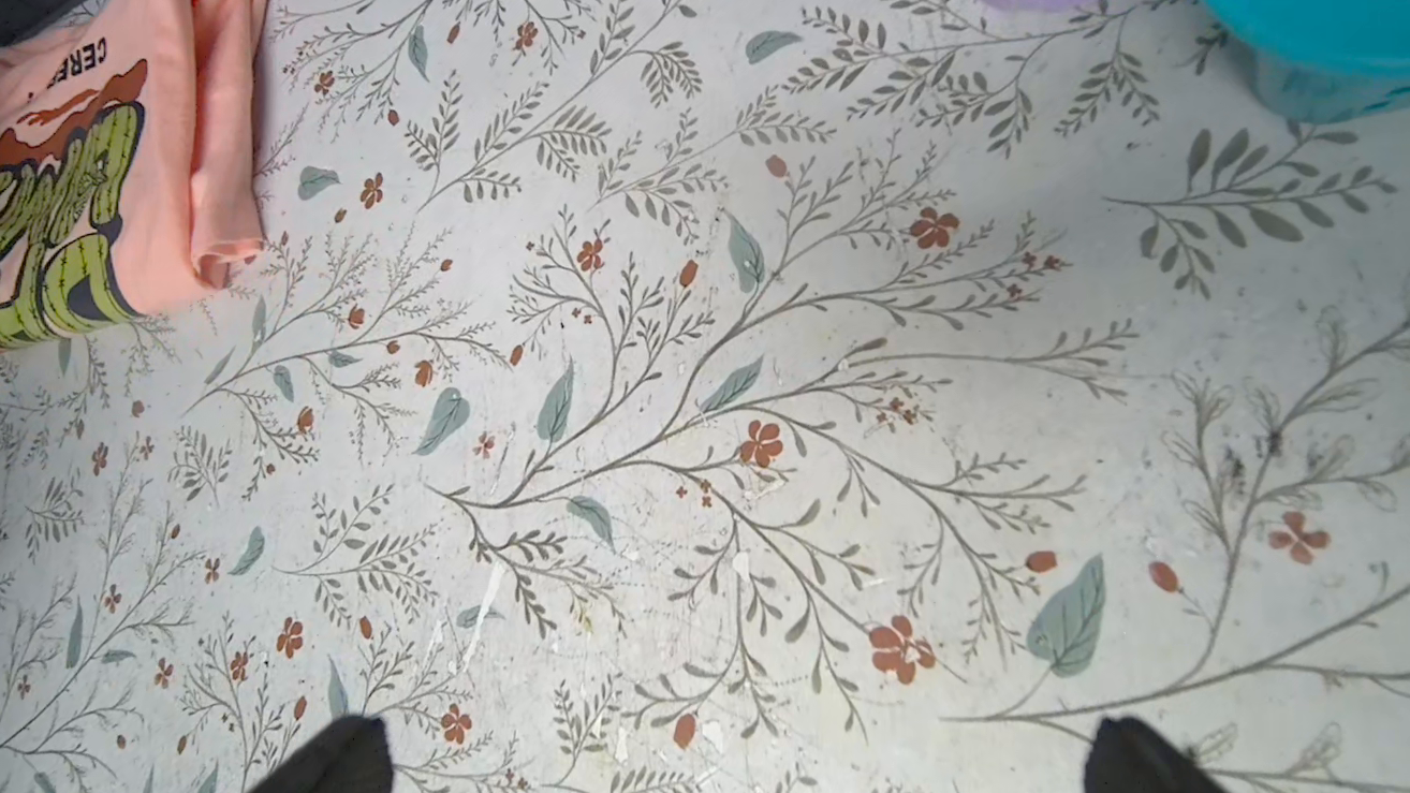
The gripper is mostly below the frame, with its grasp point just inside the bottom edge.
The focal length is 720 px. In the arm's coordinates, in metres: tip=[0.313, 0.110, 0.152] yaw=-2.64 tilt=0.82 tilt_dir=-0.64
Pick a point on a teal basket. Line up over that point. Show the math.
Teal basket: at (1346, 49)
Spot straight below the gripper: (927, 637)
Error right in the image ≈ 0.091 m
Error up in the image ≈ 0.093 m
Image right, in the arm's axes = (cos(yaw), sin(yaw)) = (cos(-2.64), sin(-2.64)) = (-0.877, -0.481)
Image up, in the arm's axes = (-sin(yaw), cos(yaw)) = (0.481, -0.877)
Move = error right · image right + error up · image up = 0.091 · (-0.877, -0.481) + 0.093 · (0.481, -0.877) = (-0.035, -0.125) m
New position = tip + move = (0.313, 0.110) + (-0.035, -0.125) = (0.278, -0.015) m
Distance to move = √((-0.035)² + (-0.125)²) = 0.130 m
Lined up to begin with (within 0.02 m)? 0.130 ≥ 0.02, so no
